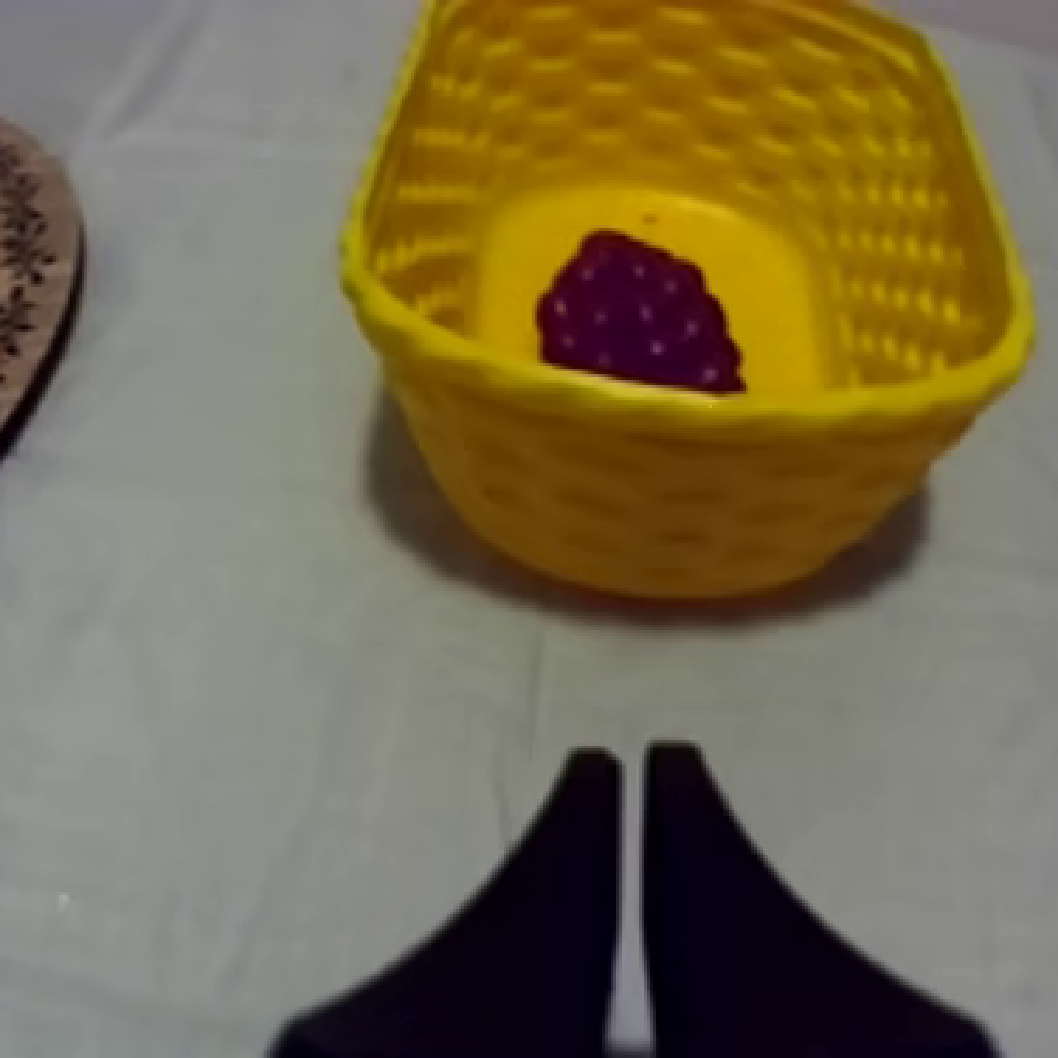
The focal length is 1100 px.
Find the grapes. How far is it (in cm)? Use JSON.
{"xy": [642, 308], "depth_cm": 32.7}
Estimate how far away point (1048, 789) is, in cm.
30.0
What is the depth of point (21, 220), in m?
0.373
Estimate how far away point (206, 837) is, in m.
0.265
